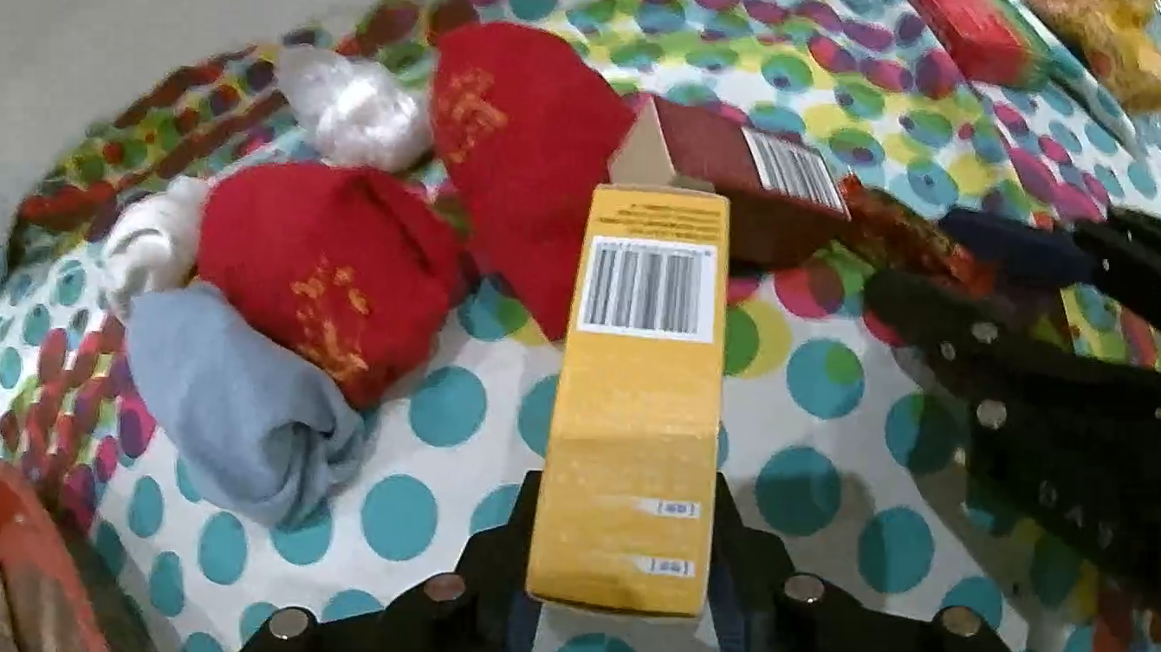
[INFO] the yellow box near (625, 510) grip opening: 2.9 cm
